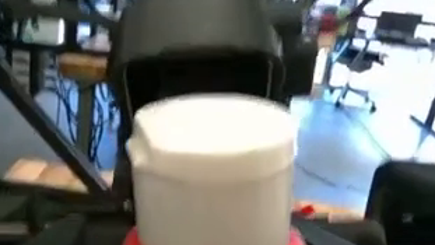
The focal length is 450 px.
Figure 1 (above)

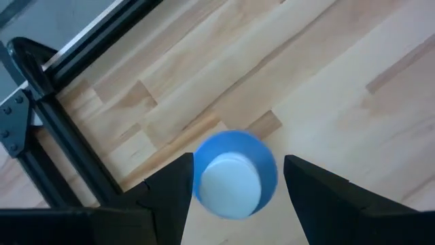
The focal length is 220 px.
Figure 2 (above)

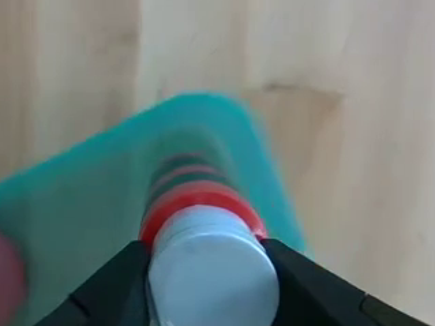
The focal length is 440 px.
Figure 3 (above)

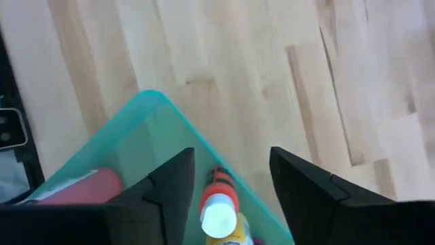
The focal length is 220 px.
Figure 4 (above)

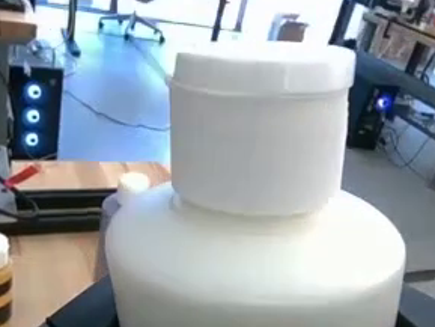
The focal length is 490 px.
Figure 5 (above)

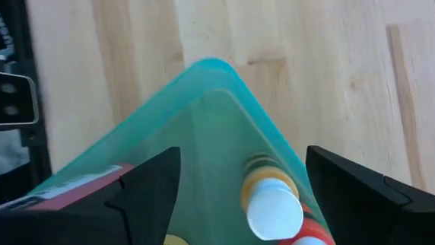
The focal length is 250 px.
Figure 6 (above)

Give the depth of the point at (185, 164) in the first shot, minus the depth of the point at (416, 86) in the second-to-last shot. -332.8 cm
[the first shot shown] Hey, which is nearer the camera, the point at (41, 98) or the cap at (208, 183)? the cap at (208, 183)
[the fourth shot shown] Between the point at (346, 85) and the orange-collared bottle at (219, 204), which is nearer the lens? the orange-collared bottle at (219, 204)
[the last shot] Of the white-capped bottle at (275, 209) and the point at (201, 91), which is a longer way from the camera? the point at (201, 91)
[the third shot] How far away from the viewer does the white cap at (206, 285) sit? 8.7 cm
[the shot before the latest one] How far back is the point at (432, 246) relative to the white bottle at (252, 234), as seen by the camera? 244.6 cm
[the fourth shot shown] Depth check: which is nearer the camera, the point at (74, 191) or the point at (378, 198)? the point at (378, 198)
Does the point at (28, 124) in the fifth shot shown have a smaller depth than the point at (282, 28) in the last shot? no
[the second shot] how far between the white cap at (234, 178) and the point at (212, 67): 19.1 cm
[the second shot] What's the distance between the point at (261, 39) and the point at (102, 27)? 18.8 cm
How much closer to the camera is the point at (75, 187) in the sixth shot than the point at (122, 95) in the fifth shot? 339.6 cm
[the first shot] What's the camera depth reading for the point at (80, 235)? 9.2 cm
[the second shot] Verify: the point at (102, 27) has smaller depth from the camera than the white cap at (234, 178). no
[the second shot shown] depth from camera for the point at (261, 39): 25.4 cm
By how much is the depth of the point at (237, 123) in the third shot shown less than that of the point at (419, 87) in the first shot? 439.0 cm
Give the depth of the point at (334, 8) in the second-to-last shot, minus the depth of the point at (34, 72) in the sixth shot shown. 439.2 cm
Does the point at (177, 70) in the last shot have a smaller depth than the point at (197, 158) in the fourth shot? yes
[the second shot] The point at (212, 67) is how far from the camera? 26.0 cm
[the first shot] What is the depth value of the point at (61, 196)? 63.8 cm
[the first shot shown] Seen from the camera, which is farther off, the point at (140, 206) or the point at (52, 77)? the point at (52, 77)
